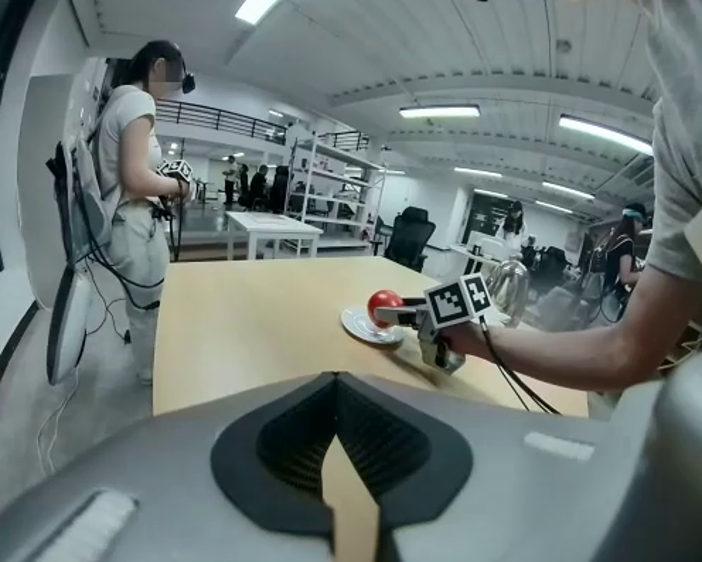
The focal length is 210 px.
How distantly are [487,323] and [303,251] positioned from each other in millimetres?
3312

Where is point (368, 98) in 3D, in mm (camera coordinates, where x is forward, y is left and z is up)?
(2618, -330, 2771)

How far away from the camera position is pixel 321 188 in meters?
3.895

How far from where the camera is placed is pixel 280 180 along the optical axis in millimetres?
3446

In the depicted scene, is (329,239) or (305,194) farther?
(329,239)

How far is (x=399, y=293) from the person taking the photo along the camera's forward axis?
0.715 metres

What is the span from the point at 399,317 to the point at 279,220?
160.7 centimetres

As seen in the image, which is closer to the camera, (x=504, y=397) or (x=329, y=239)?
(x=504, y=397)

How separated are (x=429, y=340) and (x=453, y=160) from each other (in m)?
6.167

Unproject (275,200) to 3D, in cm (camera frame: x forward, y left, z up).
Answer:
(356.9, 137.1, 148.0)

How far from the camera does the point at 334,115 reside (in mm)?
3305

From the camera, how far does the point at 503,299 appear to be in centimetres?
55.6

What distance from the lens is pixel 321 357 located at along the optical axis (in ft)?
1.189

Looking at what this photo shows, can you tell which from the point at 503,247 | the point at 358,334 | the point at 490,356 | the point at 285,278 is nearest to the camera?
the point at 490,356

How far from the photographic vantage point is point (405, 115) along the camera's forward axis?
2.609 metres

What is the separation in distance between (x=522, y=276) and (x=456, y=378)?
406 mm

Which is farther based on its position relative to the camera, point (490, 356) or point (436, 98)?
point (436, 98)

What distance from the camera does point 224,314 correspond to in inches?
15.68

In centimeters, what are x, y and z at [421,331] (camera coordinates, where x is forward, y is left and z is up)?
(34.6, -11.7, -8.5)

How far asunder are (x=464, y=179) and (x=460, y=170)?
24.4cm

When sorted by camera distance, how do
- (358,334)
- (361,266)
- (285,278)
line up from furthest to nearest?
(361,266) → (285,278) → (358,334)

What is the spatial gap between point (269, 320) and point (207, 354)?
0.494 feet

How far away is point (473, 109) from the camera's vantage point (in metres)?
1.973
